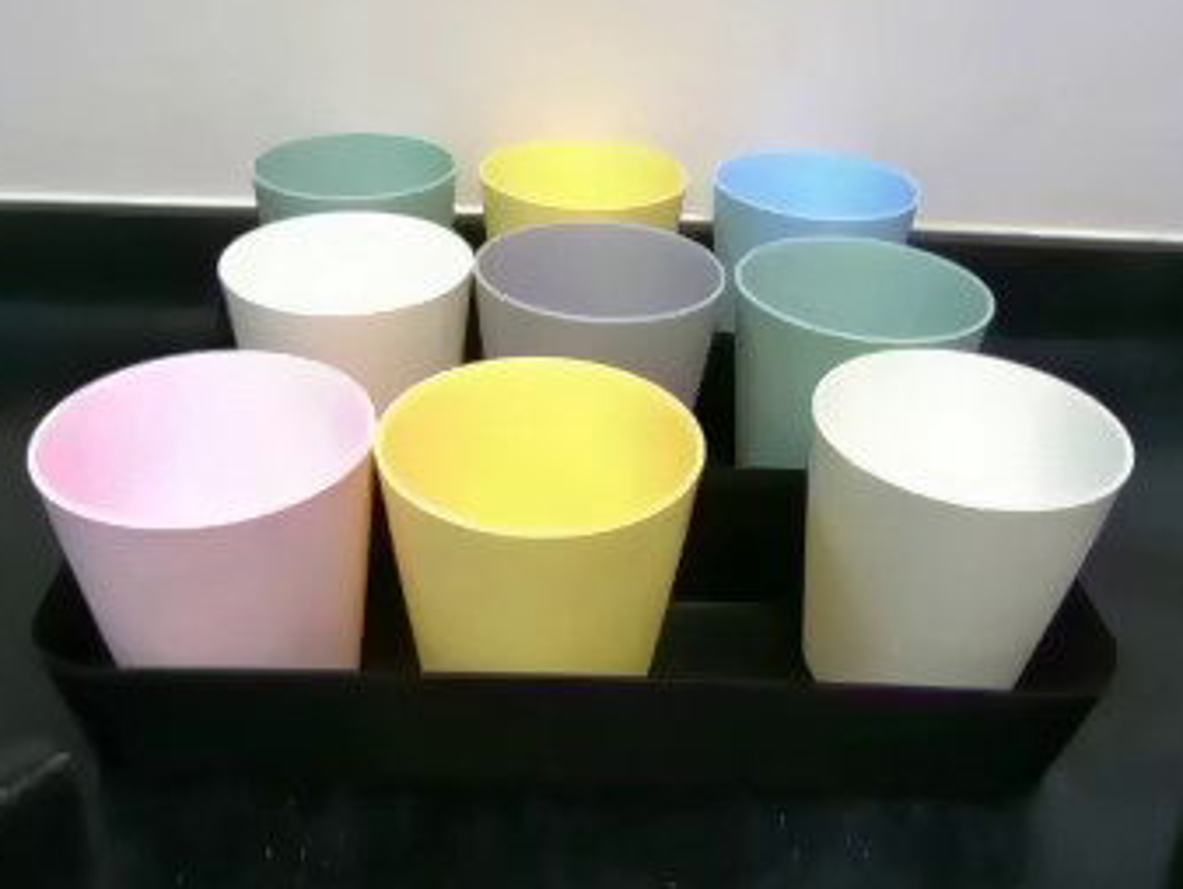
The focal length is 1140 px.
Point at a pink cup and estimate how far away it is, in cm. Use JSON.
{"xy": [197, 453], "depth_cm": 29.0}
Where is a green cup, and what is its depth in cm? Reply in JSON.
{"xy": [845, 295], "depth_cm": 36.5}
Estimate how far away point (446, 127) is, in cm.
46.0
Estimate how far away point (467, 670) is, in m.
0.269
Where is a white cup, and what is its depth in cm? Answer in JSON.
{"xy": [967, 453], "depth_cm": 29.6}
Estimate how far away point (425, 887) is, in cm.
25.6
